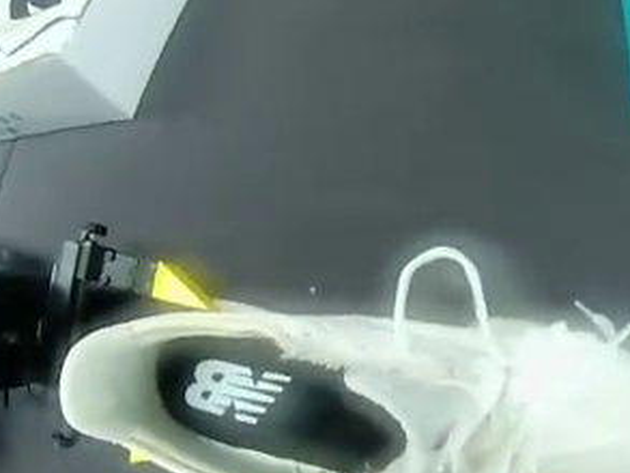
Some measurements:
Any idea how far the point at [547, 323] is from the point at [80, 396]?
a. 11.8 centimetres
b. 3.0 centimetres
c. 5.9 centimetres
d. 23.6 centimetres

d.

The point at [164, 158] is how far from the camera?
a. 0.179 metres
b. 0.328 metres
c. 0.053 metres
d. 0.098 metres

b.

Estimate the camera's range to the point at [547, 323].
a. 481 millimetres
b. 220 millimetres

b.

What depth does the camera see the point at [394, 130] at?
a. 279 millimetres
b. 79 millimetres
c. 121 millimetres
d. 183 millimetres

a.

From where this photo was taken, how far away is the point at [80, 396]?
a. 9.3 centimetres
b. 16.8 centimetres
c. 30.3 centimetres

b.

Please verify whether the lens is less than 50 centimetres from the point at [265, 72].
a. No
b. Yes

b.

